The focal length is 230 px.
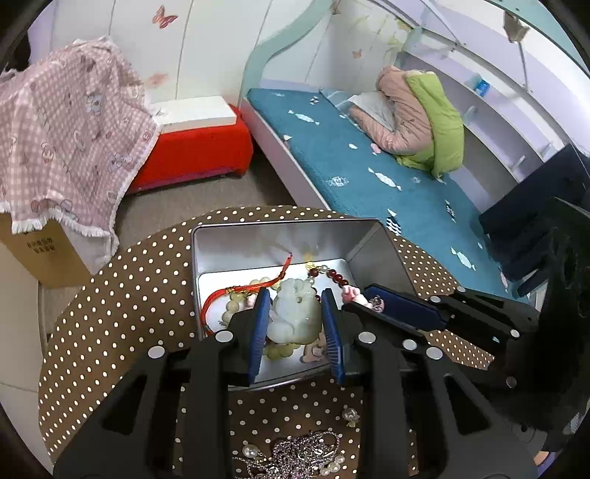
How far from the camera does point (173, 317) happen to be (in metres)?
0.148

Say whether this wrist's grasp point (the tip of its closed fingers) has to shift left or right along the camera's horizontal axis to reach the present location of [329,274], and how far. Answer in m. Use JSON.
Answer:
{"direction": "right", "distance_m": 0.032}

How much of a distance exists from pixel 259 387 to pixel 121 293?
5.50 inches

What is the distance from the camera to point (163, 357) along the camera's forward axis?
60 mm

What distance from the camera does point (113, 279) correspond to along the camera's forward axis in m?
0.144

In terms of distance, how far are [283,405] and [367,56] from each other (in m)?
1.826

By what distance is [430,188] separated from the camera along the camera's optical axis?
1038 millimetres

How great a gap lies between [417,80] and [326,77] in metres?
0.629

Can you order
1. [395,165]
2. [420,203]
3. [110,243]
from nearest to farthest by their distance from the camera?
[110,243], [420,203], [395,165]

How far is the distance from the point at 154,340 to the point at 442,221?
1.106 m

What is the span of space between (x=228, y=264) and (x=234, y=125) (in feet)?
3.308

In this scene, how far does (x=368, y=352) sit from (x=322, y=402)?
0.114 meters

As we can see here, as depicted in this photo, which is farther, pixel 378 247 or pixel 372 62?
pixel 372 62

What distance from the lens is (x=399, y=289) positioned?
0.519 feet

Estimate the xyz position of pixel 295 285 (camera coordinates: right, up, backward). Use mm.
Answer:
(0, -28, -129)

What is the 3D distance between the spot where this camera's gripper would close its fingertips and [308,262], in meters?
0.079

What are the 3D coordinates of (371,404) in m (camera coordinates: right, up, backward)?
(0.021, -0.046, -0.047)

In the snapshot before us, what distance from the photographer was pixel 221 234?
13.4cm

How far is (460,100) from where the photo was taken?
3.259 ft

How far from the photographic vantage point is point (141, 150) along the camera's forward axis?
742mm

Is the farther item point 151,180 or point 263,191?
point 263,191

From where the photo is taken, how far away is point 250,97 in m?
1.055

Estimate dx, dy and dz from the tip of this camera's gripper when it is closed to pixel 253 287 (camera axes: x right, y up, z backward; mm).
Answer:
(-31, -3, -38)

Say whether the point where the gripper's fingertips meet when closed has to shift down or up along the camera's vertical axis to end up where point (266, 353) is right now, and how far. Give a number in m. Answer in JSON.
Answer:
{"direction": "down", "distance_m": 0.052}

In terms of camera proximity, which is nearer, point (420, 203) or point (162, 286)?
point (162, 286)

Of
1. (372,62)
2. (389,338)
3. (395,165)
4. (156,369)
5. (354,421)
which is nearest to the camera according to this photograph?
(156,369)

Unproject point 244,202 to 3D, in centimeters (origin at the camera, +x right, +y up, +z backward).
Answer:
(-26.8, 18.2, -116.9)
